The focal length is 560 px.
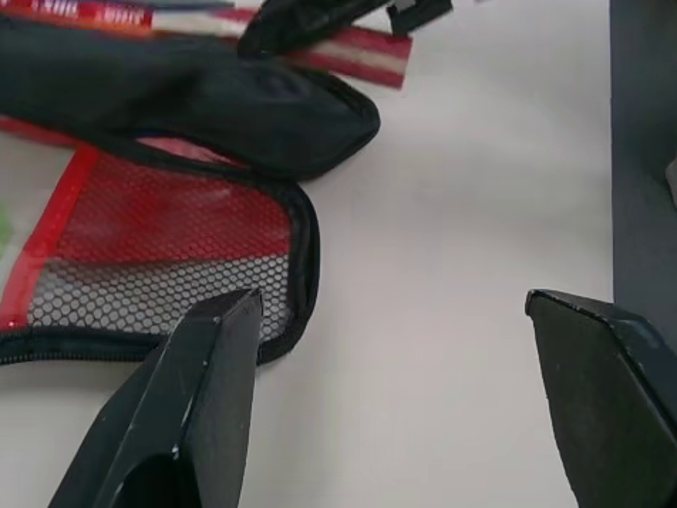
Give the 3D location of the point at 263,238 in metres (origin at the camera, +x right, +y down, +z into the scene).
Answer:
(-0.034, -0.007, 0.260)

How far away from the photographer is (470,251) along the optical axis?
0.27 metres

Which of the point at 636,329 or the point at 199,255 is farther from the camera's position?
the point at 199,255

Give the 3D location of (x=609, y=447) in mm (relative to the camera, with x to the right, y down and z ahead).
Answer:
(36, 26, 73)

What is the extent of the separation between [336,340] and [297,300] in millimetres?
23

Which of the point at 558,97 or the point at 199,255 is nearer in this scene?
the point at 199,255

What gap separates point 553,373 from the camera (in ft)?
0.31

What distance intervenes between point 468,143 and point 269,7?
134 mm

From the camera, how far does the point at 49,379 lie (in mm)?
211

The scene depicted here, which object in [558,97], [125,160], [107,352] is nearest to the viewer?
[107,352]

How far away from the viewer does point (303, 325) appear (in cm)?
22.6

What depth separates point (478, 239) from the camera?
275 millimetres

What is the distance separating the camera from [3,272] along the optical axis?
0.799 ft

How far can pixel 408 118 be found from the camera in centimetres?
34.2

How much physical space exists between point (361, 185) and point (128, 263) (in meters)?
0.12

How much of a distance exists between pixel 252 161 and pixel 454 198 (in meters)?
0.10

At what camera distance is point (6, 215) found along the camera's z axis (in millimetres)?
266
